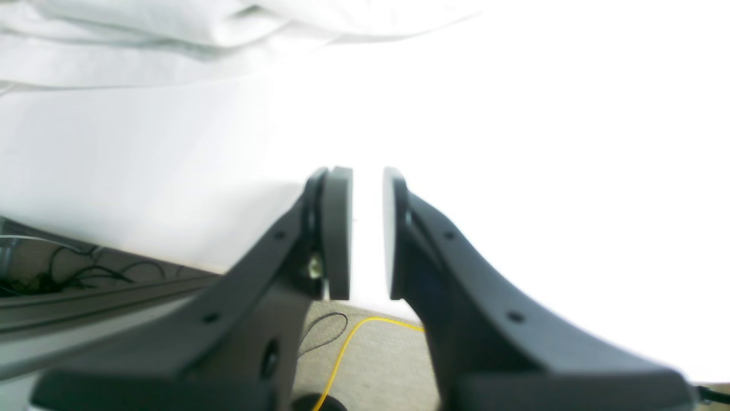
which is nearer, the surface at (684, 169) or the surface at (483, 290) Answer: the surface at (483, 290)
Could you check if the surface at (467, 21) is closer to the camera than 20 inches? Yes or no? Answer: yes
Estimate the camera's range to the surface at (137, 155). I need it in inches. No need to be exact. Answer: roughly 6 inches
